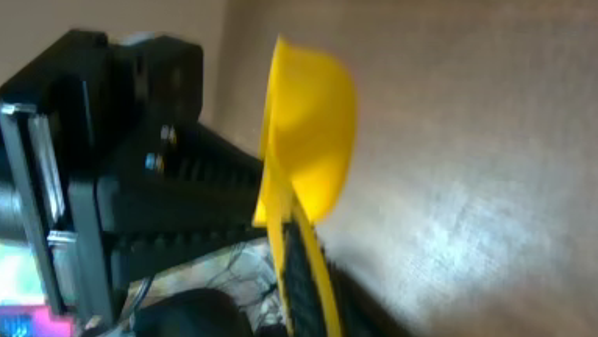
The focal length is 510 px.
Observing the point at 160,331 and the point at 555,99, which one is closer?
the point at 555,99

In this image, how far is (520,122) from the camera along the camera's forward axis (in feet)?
0.894

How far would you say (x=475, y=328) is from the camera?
28.9 centimetres

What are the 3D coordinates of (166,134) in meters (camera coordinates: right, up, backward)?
(-0.051, 0.012, -0.193)

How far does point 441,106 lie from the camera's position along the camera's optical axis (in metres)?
0.332

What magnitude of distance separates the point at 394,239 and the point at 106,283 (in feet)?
0.765

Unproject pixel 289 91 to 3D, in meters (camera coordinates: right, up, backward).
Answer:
(-0.003, 0.024, -0.162)

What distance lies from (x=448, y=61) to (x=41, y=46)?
0.645m

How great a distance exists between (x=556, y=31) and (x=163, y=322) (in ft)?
0.883

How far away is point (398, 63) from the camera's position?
37.8 cm

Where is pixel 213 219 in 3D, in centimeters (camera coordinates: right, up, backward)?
(-3.1, -1.8, -17.9)

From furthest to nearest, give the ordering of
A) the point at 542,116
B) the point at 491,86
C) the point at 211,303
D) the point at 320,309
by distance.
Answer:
the point at 211,303
the point at 491,86
the point at 542,116
the point at 320,309

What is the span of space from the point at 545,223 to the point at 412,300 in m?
0.116

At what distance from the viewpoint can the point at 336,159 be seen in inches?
6.60

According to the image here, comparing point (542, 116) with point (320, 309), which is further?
point (542, 116)

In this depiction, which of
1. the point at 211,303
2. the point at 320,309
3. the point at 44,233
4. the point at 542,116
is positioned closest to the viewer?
the point at 320,309

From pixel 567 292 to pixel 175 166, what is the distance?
7.42 inches

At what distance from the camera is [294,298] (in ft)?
0.423

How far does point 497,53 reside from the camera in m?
0.292

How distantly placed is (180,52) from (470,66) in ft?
0.560

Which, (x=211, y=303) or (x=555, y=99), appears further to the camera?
(x=211, y=303)

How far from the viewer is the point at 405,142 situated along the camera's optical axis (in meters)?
0.364

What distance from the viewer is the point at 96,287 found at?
18.1 centimetres
